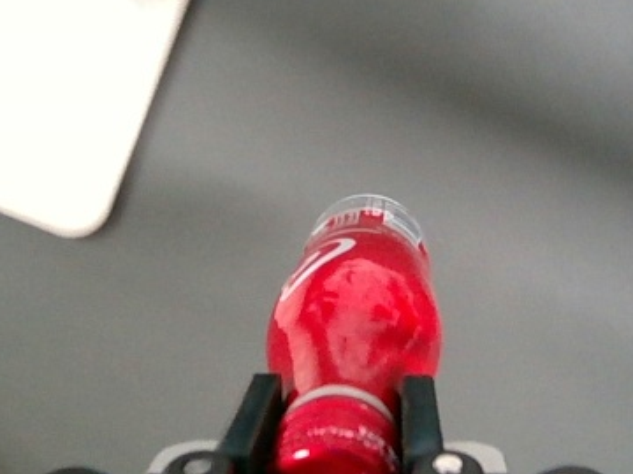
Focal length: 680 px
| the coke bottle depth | 6.2in |
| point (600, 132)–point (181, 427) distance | 17.3in |
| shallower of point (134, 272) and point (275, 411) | point (275, 411) |
